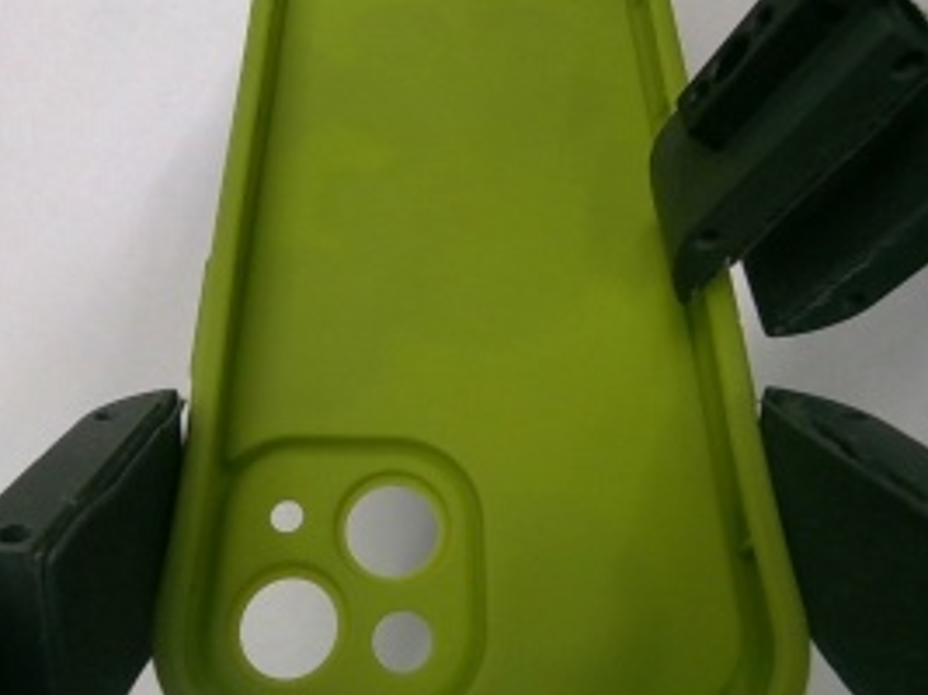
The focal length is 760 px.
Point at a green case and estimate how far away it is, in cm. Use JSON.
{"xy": [460, 356], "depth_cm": 9.8}
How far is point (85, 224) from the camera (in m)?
0.225
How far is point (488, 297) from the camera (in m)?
0.102
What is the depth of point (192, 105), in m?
0.230
